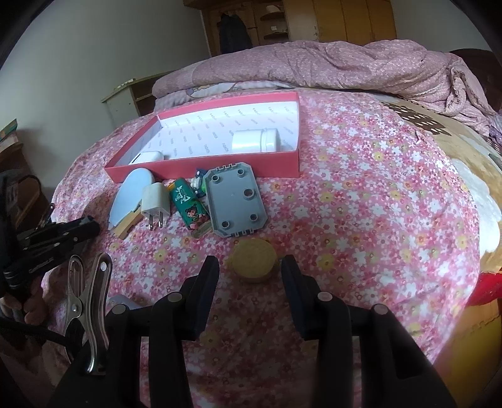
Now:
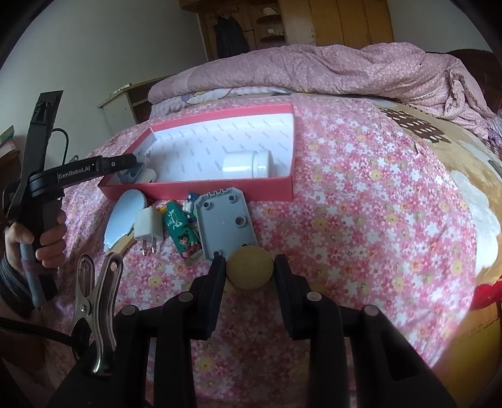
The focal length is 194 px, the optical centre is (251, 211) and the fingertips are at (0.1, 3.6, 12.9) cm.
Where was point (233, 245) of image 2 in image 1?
[241, 215]
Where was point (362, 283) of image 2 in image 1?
[370, 253]
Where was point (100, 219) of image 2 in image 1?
[105, 201]
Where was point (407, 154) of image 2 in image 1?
[408, 138]
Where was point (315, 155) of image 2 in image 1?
[320, 138]
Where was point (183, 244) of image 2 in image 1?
[191, 217]
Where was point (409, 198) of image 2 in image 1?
[412, 177]
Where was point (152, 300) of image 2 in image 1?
[156, 274]
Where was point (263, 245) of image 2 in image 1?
[271, 217]
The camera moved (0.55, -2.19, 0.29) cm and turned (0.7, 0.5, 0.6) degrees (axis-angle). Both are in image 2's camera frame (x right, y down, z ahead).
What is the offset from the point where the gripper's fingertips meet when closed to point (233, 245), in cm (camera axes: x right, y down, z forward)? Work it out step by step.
Same point in image 1: (241, 215)
Lens distortion: small
Corrected for the turn = (241, 215) rotated by (-0.7, -0.5, -0.6) degrees = (239, 217)
Parallax in y = 217 - 245 = -28 px
Pixels from centre = 217 - 211 = 6 px
Depth = (focal length * move down - pixels from centre * move ahead) / parallax = (194 * (-2.19) - 6 * 0.29) / (-28) = (-424.86 - 1.74) / (-28) = -426.6 / (-28) = 15.2 cm
Right of the camera = (x - centre x) * depth / focal length = (233 - 251) * 15.2 / 194 = -1.4 cm
Down from the camera = (y - centre y) * depth / focal length = (245 - 211) * 15.2 / 194 = 2.7 cm
Offset = (right, down, depth) - fingertips = (-1.4, 2.7, 15.2) - (0.1, 3.6, 12.9) = (-1.5, -0.9, 2.3) cm
If I closed now, would that point be between the fingertips? no
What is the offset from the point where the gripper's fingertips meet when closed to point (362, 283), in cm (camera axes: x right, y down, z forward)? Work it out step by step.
Same point in image 1: (370, 253)
Lens distortion: too large to triangulate
Depth ~ 11.8 cm
Right of the camera ~ 8.2 cm
Down from the camera ~ 5.3 cm
Offset = (right, down, depth) - fingertips = (8.2, 5.3, 11.8) - (0.1, 3.6, 12.9) = (8.1, 1.7, -1.1) cm
If I closed now, would that point be between the fingertips? no
